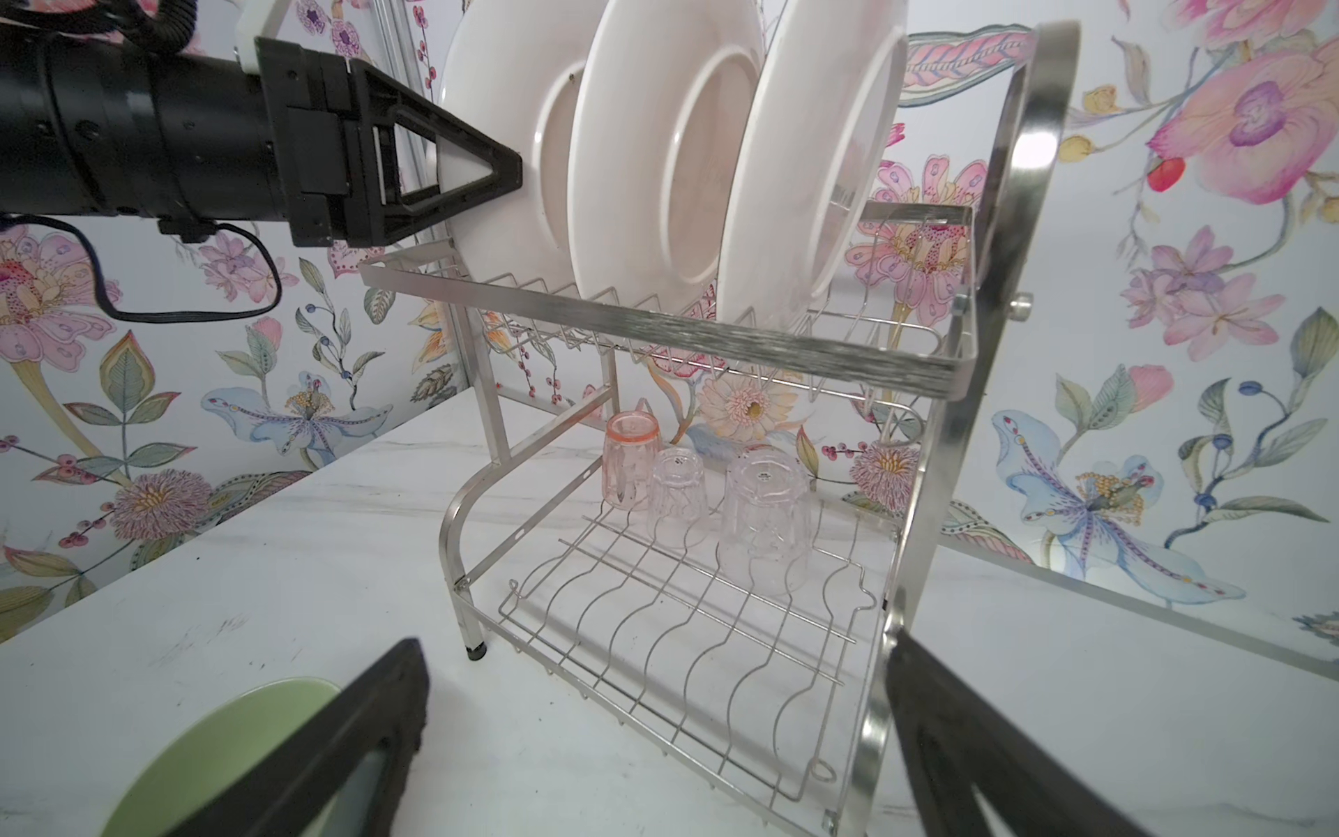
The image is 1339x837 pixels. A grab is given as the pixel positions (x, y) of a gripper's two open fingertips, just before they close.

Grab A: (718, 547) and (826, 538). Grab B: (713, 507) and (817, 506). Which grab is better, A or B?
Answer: B

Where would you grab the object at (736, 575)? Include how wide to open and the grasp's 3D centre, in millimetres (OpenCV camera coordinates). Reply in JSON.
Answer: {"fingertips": [[723, 486], [817, 512]], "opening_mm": 82, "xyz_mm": [101, 83, 407]}

